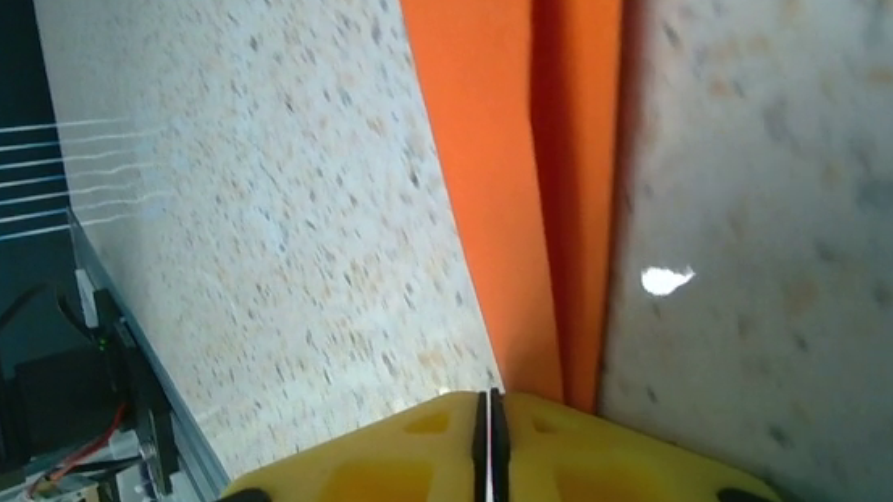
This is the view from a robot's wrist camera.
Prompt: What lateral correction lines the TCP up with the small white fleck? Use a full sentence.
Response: The left-right offset of the small white fleck with respect to the end effector is 2.0 cm to the right.

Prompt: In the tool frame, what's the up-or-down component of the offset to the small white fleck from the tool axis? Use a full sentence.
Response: Measured in the wrist cam image, the small white fleck's vertical distance from the end effector's aim line is 3.1 cm up.

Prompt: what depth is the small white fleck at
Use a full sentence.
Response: The distance between the lens and the small white fleck is 7.3 cm.

